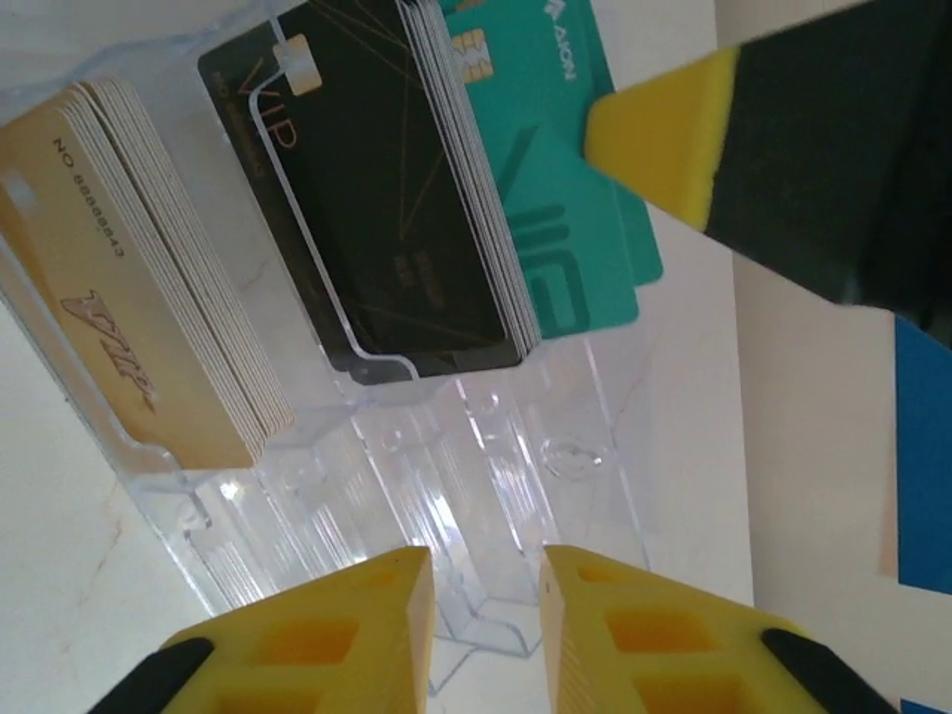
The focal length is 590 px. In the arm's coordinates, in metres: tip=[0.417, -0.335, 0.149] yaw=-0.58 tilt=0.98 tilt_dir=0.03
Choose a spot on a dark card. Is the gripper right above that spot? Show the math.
Dark card: pixel (359, 145)
Going straight down, the gripper lands at: (159, 489)
Gap right in the picture ~ 0.011 m
Gap up in the picture ~ 0.086 m
Picture right, in the arm's axes = (cos(yaw), sin(yaw)) = (cos(-0.58), sin(-0.58)) = (0.836, -0.548)
Picture up, in the arm's axes = (-sin(yaw), cos(yaw)) = (0.548, 0.836)
Move = gap right * picture right + gap up * picture up = 0.011 * (0.836, -0.548) + 0.086 * (0.548, 0.836) = (0.056, 0.066) m
Target = tip + move = (0.417, -0.335) + (0.056, 0.066) = (0.473, -0.269) m
Distance to move = sqrt(0.056**2 + 0.066**2) = 0.087 m
Lined up (within 0.02 m)? 0.087 >= 0.02, so no
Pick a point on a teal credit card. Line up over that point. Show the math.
Teal credit card: pixel (533, 66)
Going straight down, the gripper lands at: (159, 489)
Gap right in the picture ~ 0.039 m
Gap up in the picture ~ 0.105 m
Picture right, in the arm's axes = (cos(yaw), sin(yaw)) = (cos(-0.58), sin(-0.58)) = (0.836, -0.548)
Picture up, in the arm's axes = (-sin(yaw), cos(yaw)) = (0.548, 0.836)
Move = gap right * picture right + gap up * picture up = 0.039 * (0.836, -0.548) + 0.105 * (0.548, 0.836) = (0.090, 0.066) m
Target = tip + move = (0.417, -0.335) + (0.090, 0.066) = (0.507, -0.269) m
Distance to move = sqrt(0.090**2 + 0.066**2) = 0.112 m
Lined up to begin with (within 0.02 m)? 0.112 >= 0.02, so no
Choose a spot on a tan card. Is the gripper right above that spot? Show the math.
Tan card: pixel (75, 226)
Going straight down, the gripper lands at: (159, 489)
Gap right in the picture ~ -0.034 m
Gap up in the picture ~ 0.066 m
Picture right, in the arm's axes = (cos(yaw), sin(yaw)) = (cos(-0.58), sin(-0.58)) = (0.836, -0.548)
Picture up, in the arm's axes = (-sin(yaw), cos(yaw)) = (0.548, 0.836)
Move = gap right * picture right + gap up * picture up = -0.034 * (0.836, -0.548) + 0.066 * (0.548, 0.836) = (0.008, 0.074) m
Target = tip + move = (0.417, -0.335) + (0.008, 0.074) = (0.425, -0.261) m
Distance to move = sqrt(0.008**2 + 0.074**2) = 0.074 m
Lined up (within 0.02 m)? 0.074 >= 0.02, so no
